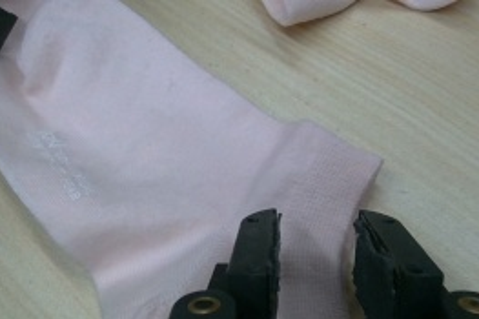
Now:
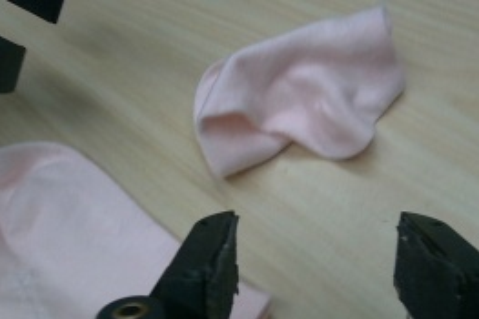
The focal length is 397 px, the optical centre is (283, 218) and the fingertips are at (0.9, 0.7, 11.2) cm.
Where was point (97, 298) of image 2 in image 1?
[146, 163]
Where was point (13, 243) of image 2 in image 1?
[32, 98]
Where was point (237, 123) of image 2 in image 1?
out of view
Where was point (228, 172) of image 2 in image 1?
[299, 17]
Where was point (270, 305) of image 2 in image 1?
[379, 170]
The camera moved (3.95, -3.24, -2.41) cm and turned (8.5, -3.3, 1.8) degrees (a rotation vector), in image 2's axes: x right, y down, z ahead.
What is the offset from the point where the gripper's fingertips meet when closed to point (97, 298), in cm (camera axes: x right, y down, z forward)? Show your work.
Match in image 1: (146, 163)
Lens distortion: small
Corrected for the turn = (146, 163) rotated by (-8.5, 3.3, -1.8) degrees = (172, 227)
Disparity in x = 172 - 97 = 75 px
Pixels from centre = 172 - 283 = -111 px
Depth = (focal length * move right - pixels from centre * move ahead) / disparity = (397 * 3.95 - (-111) * (-2.41)) / 75 = (1568.15 - 267.51) / 75 = 1300.64 / 75 = 17.3 cm
Right of the camera = (x - centre x) * depth / focal length = (97 - 283) * 17.3 / 397 = -8.1 cm
Down from the camera = (y - centre y) * depth / focal length = (298 - 218) * 17.3 / 397 = 3.5 cm
From the fingertips = (right, down, depth) - fingertips = (-8.1, 3.5, 17.3) - (0.9, 0.7, 11.2) = (-9.0, 2.8, 6.1) cm
Between the fingers? no
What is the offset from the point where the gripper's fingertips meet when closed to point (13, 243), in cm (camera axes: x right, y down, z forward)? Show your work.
Match in image 1: (32, 98)
Lens distortion: small
Corrected for the turn = (32, 98) rotated by (-8.5, 3.3, -1.8) degrees = (67, 170)
Disparity in y = 170 - 243 = -73 px
Pixels from centre = 170 - 218 = -48 px
Depth = (focal length * move down - pixels from centre * move ahead) / disparity = (397 * (-3.24) - (-48) * (-2.41)) / (-73) = (-1286.28 - 115.68) / (-73) = -1401.96 / (-73) = 19.2 cm
Right of the camera = (x - centre x) * depth / focal length = (13 - 283) * 19.2 / 397 = -13.1 cm
Down from the camera = (y - centre y) * depth / focal length = (243 - 218) * 19.2 / 397 = 1.2 cm
From the fingertips = (right, down, depth) - fingertips = (-13.1, 1.2, 19.2) - (0.9, 0.7, 11.2) = (-14.0, 0.5, 8.0) cm
Between the fingers? no
